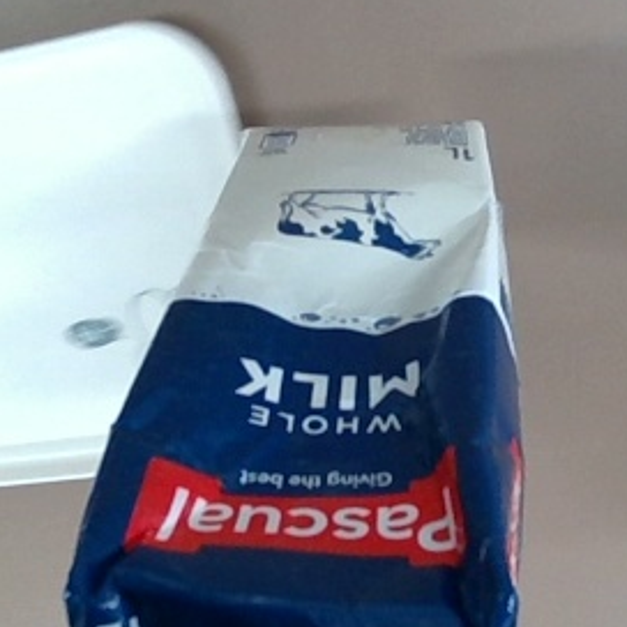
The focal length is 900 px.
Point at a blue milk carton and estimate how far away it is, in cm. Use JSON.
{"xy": [296, 600], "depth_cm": 11.1}
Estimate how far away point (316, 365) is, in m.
0.152
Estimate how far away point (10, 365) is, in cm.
45.8
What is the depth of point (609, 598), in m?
0.503
